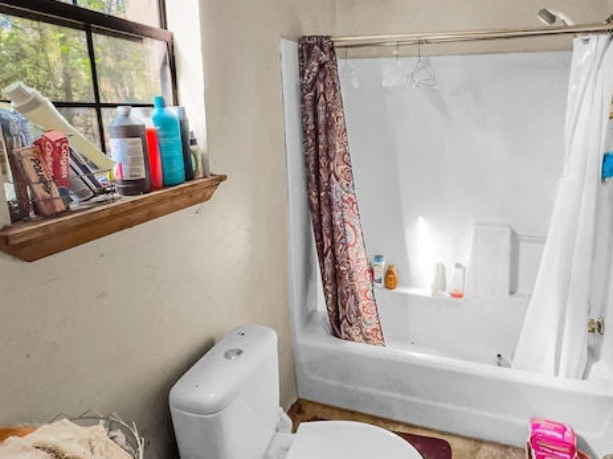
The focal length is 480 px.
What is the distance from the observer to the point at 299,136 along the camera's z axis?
7.41ft

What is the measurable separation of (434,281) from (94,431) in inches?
95.7

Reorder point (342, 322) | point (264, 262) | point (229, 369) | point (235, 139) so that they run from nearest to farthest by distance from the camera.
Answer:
1. point (229, 369)
2. point (235, 139)
3. point (264, 262)
4. point (342, 322)

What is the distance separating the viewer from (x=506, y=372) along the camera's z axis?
2132 mm

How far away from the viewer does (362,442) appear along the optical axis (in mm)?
1499

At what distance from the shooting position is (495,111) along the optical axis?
267cm

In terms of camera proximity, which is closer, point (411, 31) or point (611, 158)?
point (611, 158)

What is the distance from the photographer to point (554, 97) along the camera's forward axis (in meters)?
2.56

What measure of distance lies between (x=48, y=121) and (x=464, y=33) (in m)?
1.66

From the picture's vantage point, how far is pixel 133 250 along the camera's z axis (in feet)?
3.93

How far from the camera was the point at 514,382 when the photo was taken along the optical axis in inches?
83.0

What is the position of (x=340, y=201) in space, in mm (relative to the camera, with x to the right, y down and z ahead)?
(155, -127, 2292)

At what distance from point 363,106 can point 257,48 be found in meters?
1.20

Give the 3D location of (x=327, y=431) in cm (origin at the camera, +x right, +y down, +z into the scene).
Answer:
(7, 66, 154)

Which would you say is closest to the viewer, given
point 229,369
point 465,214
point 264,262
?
point 229,369

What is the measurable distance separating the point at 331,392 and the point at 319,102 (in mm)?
1395

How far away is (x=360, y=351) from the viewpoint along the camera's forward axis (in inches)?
90.4

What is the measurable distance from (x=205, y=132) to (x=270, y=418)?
3.04ft

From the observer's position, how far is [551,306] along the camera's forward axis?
86.6 inches

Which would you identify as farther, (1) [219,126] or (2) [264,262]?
(2) [264,262]

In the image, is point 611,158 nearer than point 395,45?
Yes

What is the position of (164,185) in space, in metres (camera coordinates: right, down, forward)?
(-0.38, -0.12, 1.29)

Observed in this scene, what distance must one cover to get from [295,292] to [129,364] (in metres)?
1.19
